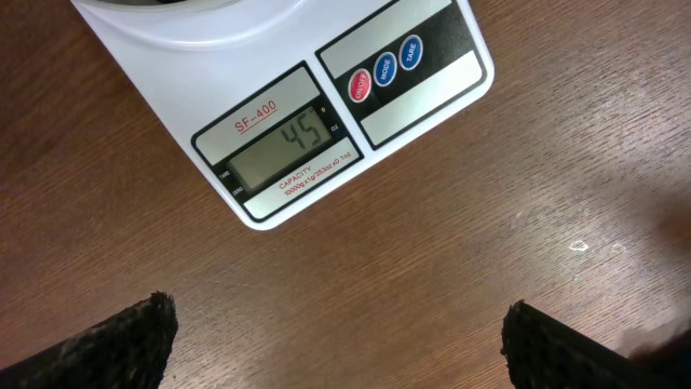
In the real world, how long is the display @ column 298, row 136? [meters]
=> Roughly 0.051 meters at its longest.
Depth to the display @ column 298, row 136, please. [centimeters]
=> Maybe 17.6 centimeters.
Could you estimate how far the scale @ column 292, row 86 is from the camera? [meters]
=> The depth is 0.167 meters.
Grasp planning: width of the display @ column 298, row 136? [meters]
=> Best guess: 0.018 meters.
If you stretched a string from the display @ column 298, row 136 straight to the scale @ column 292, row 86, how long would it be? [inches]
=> The distance is about 0.9 inches.
